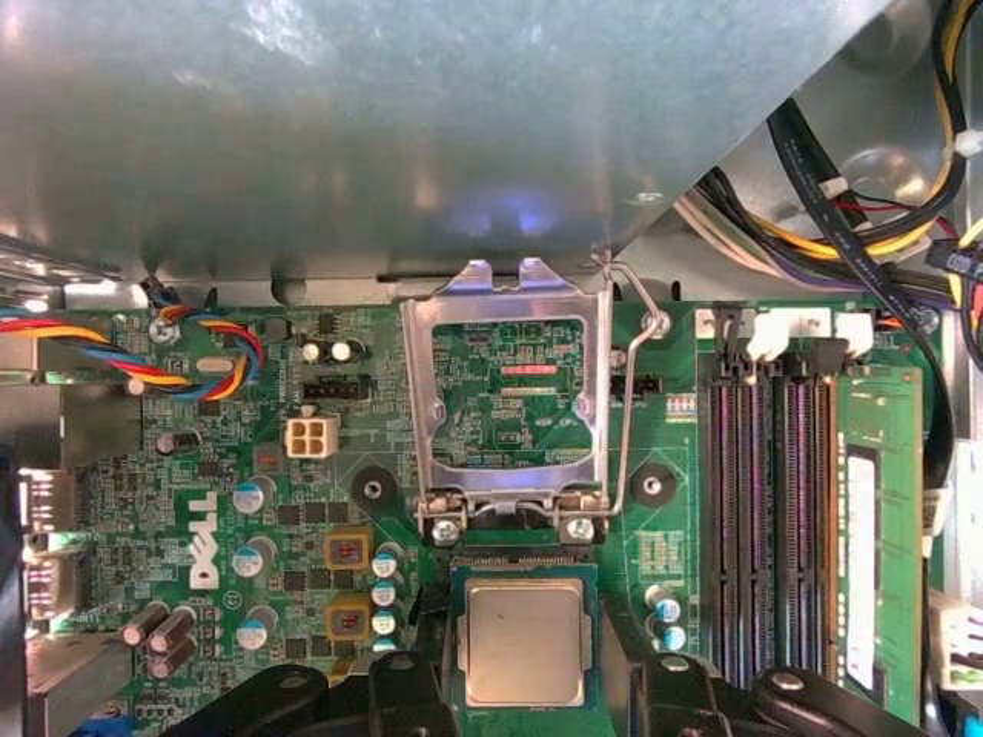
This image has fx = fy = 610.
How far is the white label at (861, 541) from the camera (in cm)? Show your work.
Physical size ≈ 5.4 cm
Opposite edges: (861, 458), (861, 684)
Size in the image = 684 - 458 = 226 px
Distance = focal length · physical size / size in the image = 610 · 5.4 / 226 = 14.6 cm
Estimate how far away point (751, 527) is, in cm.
16.1
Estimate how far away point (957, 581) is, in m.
0.175
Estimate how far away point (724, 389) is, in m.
0.161
